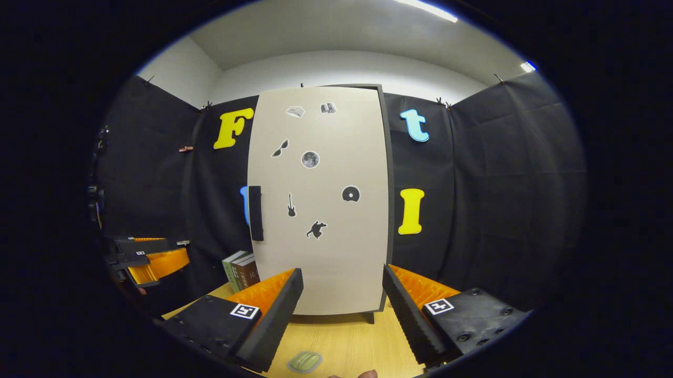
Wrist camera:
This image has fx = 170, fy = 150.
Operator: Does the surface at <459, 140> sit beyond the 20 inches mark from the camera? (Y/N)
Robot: Y.
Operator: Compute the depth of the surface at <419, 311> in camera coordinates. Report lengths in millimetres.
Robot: 63 millimetres.
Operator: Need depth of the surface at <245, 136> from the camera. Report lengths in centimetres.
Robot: 85 centimetres.
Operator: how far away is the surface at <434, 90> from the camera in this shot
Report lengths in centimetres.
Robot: 93 centimetres.
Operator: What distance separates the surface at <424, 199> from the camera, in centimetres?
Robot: 89 centimetres.
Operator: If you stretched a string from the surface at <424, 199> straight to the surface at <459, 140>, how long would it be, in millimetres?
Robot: 453 millimetres.
